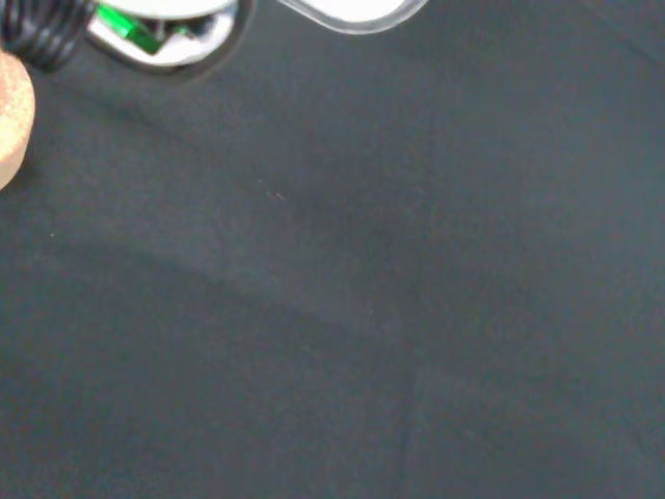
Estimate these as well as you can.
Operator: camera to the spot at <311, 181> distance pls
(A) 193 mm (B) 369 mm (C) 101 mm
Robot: B
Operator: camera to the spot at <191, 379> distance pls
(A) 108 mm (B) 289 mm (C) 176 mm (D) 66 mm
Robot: B
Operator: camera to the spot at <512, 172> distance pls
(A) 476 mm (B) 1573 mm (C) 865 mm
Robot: A
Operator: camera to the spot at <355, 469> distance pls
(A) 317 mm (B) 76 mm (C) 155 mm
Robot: A
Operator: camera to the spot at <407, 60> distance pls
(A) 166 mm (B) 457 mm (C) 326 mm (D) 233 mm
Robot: B
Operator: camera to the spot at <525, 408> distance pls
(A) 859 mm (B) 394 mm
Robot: B
